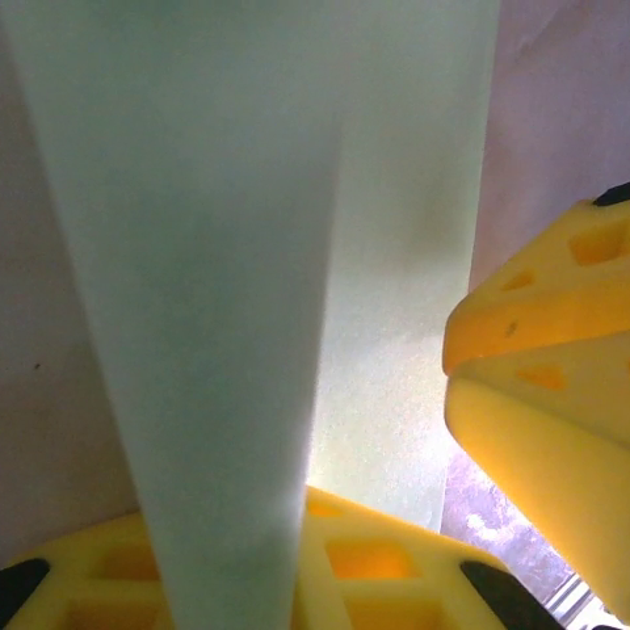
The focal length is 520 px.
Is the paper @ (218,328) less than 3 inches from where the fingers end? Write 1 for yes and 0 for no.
1
